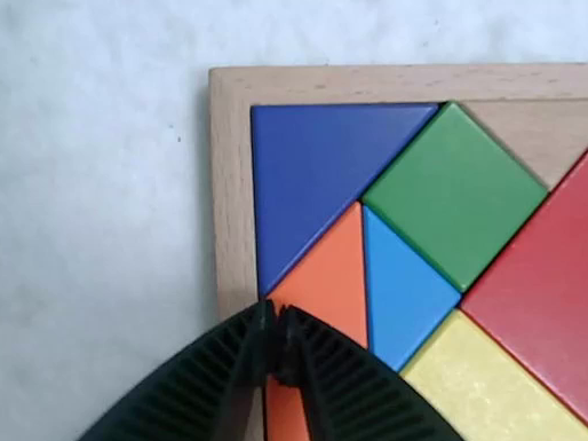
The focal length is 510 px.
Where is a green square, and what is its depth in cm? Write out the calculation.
Location: (453, 196)
Edges: (405, 149), (506, 242)
Apparent size = sqrt((506 - 405)^2 + (242 - 149)^2) = 137 px
True size ≈ 3.5 cm
Distance from the camera = focal length * true size / apparent size = 510 * 3.5 / 137 = 13.0 cm
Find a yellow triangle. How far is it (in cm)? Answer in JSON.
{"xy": [499, 402], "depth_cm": 13.1}
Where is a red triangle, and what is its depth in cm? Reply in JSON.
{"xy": [567, 309], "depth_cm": 13.4}
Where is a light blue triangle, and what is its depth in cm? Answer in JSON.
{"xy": [402, 299], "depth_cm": 12.8}
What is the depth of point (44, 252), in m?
0.130
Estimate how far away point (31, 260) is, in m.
0.130
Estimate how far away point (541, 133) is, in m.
0.136
